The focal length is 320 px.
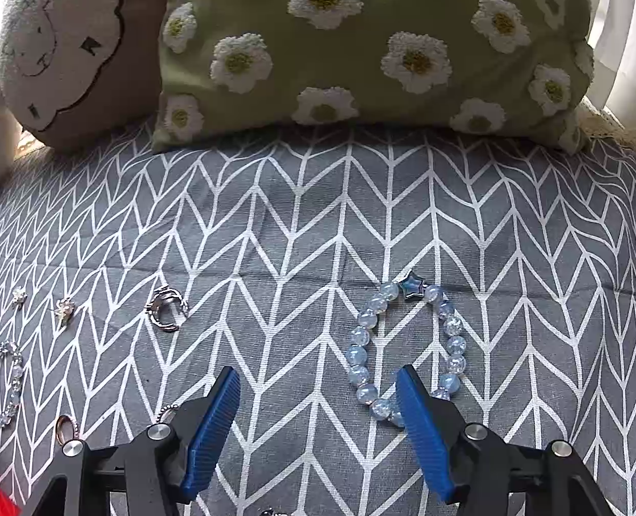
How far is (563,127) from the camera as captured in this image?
186 mm

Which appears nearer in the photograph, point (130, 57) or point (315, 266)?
point (315, 266)

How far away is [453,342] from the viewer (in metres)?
0.140

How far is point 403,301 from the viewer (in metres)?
0.154

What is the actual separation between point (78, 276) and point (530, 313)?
302 mm

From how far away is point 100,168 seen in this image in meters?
0.253

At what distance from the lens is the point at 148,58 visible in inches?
9.15

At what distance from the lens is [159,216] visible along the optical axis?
0.202m

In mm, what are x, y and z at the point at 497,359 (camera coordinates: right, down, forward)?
(90, 49, 133)

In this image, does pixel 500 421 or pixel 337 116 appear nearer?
pixel 500 421

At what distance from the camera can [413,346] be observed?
14.2cm

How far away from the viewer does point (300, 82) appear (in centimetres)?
18.9

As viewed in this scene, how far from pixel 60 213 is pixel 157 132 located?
0.128 metres

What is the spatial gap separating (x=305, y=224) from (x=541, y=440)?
0.576ft

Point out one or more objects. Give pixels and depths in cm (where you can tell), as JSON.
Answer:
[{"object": "wide silver ring", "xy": [165, 310]}, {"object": "grey chevron cushion", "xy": [319, 215], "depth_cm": 18.7}]

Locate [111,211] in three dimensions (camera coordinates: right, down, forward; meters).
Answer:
(-0.169, -0.042, 0.217)

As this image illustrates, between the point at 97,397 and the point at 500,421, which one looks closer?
the point at 500,421

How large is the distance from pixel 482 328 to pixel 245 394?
0.123m
